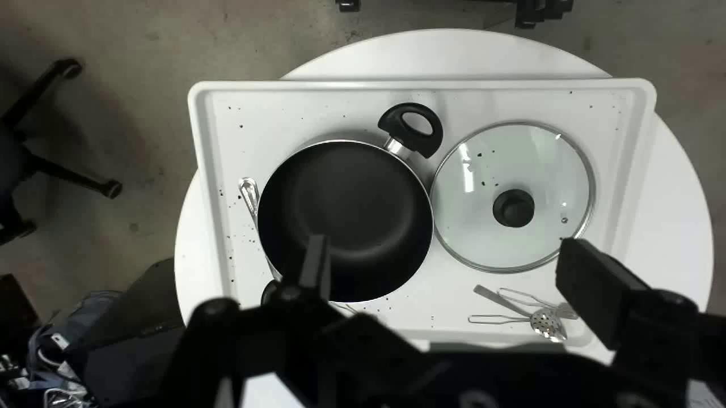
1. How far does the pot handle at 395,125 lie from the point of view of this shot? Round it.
Around 53cm.
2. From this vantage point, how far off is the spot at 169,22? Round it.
Around 135cm.
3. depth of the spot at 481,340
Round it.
Around 75cm.
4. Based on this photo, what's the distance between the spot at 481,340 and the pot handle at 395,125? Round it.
Around 45cm.
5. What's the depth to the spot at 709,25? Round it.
Around 120cm.
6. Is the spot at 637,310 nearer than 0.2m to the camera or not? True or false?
True.
